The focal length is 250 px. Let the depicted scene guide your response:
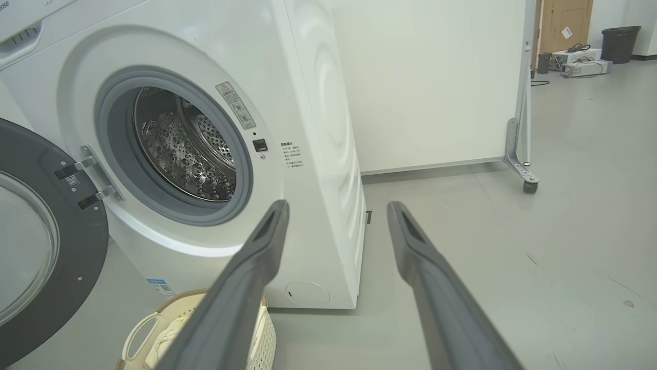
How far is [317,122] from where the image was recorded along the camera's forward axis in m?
0.440

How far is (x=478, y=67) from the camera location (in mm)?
840

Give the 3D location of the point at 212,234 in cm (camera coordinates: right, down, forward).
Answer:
(-24.9, 11.8, 55.9)

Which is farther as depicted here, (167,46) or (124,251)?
(124,251)

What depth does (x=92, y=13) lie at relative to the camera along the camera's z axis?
34.6 centimetres

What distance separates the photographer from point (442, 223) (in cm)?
81.9

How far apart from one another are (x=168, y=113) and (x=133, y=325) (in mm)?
600

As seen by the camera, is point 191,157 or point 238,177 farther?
point 191,157

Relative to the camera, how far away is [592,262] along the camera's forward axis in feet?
1.888

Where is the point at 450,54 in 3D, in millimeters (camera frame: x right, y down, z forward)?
(417, -417, 830)

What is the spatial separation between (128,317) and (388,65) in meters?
1.133

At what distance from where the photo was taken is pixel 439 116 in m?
0.929

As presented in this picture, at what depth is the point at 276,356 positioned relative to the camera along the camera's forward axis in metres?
0.555

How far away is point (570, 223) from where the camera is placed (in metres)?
0.696

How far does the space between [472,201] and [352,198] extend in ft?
1.573

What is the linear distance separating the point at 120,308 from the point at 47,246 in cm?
43.5

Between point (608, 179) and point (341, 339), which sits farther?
point (608, 179)
